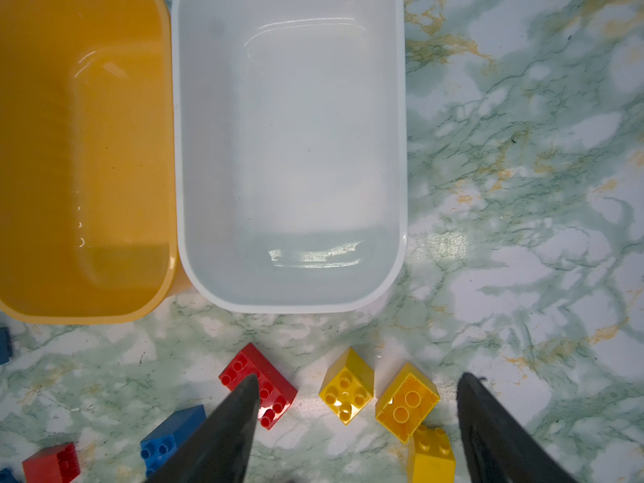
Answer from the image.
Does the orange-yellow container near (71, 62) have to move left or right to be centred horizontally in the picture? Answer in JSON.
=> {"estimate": "right"}
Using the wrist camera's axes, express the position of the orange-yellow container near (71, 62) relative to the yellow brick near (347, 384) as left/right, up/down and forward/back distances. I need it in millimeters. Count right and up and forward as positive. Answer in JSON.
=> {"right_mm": -260, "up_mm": 260, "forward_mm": 42}
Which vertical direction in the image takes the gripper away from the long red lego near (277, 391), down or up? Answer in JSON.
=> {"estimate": "up"}
